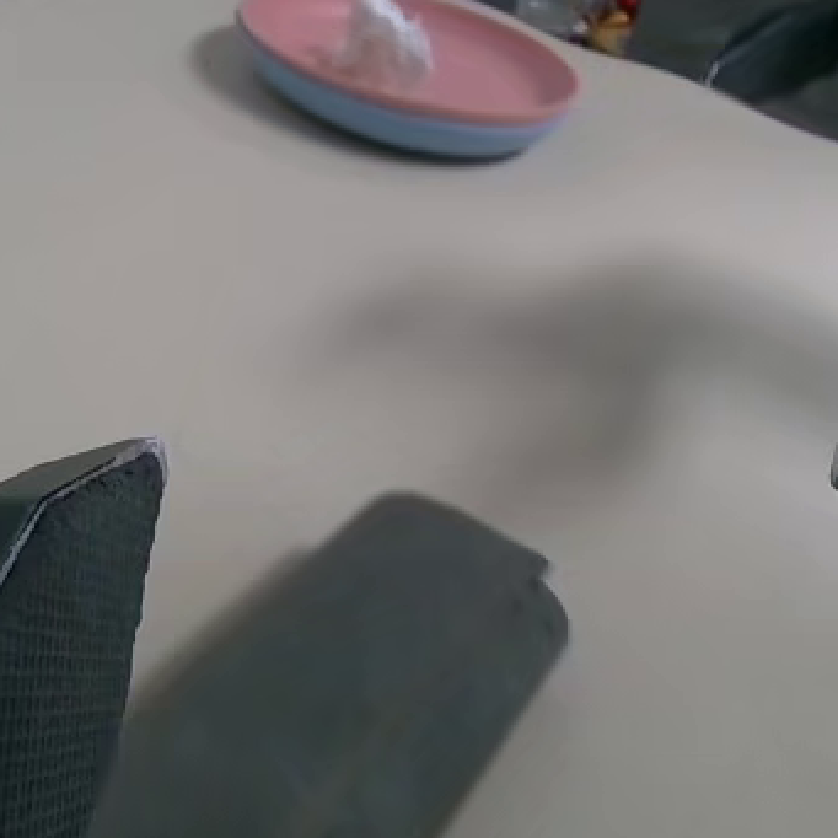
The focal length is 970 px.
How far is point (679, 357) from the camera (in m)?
0.390
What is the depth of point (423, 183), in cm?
47.1
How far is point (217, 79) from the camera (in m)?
0.513
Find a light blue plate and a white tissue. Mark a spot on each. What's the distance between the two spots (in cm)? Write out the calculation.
Light blue plate: at (391, 126), depth ≈ 47.9 cm
White tissue: at (387, 50), depth ≈ 53.9 cm
Difference across the image ≈ 5.9 cm
Depth difference = 53.9 − 47.9 = 6.0 cm
Total distance = √(difference across the image² + depth difference²) = √(5.9² + 6.0²) = 8.4 cm
